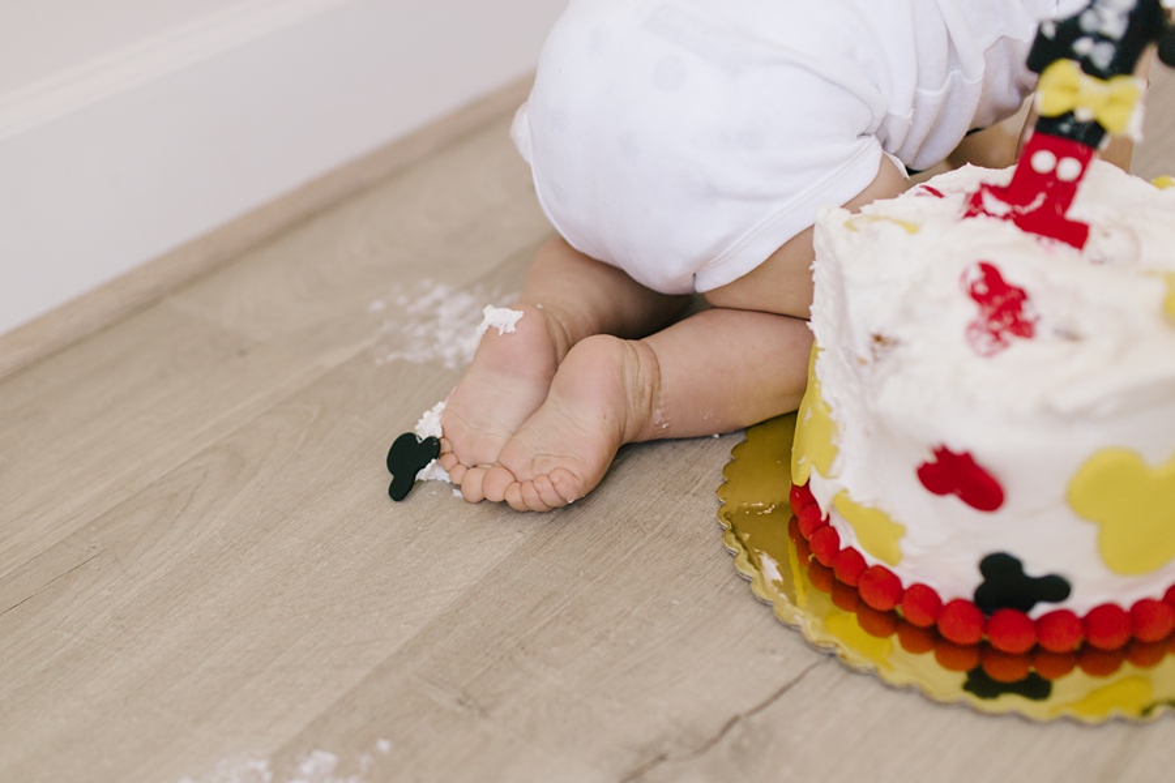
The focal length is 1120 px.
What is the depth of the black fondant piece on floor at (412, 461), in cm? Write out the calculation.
Endpoints: (438, 437), (390, 497)
Real size ≈ 5.7 cm
Apparent size = √((438 - 390)² + (497 - 437)²) = 77 px
Depth = focal length · real size / apparent size = 1120 · 5.7 / 77 = 82.9 cm
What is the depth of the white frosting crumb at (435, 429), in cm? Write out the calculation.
Endpoints: (437, 402), (441, 481)
Real size ≈ 6.1 cm
Apparent size = √((441 - 437)² + (481 - 402)²) = 79 px
Depth = focal length · real size / apparent size = 1120 · 6.1 / 79 = 86.5 cm
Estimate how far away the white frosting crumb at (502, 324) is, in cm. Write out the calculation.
Endpoints: (482, 316), (523, 316)
Real size ≈ 3.2 cm
Apparent size = 523 - 482 = 41 px
Depth = focal length · real size / apparent size = 1120 · 3.2 / 41 = 87.4 cm
